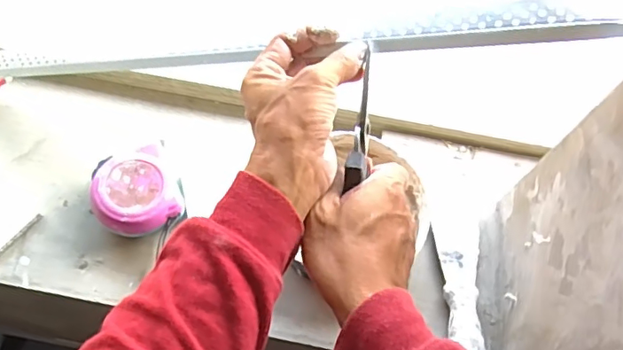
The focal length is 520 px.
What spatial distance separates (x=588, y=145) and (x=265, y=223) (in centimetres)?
25.1

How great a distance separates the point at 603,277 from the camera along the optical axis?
0.343 meters

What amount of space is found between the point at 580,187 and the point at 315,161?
20.8cm

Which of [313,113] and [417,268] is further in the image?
[417,268]

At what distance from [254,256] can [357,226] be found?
0.065 metres

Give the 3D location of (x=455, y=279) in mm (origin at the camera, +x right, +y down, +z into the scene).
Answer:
(133, 96, 496)

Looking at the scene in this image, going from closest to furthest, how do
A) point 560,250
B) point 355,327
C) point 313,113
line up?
point 355,327, point 313,113, point 560,250

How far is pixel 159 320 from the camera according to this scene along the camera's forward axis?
0.906 ft

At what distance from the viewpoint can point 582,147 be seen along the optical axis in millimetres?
400

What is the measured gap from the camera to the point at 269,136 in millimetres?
322

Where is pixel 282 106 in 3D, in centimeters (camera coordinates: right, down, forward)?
(-1.9, -4.3, 32.9)

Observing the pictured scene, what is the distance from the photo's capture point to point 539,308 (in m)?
0.421

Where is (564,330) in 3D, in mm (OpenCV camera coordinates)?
(177, 109, 377)

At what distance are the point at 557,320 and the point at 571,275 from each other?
35 mm

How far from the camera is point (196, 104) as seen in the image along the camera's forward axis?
0.840 m

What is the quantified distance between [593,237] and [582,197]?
0.124 ft

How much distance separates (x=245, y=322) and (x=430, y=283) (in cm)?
25.7

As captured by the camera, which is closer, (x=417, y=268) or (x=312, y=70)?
(x=312, y=70)

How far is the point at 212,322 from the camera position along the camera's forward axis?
28.4 cm

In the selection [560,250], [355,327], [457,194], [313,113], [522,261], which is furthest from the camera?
[457,194]

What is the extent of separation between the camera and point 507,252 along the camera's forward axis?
0.503 metres

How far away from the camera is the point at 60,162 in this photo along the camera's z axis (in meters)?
0.530

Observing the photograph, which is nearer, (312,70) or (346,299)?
(346,299)
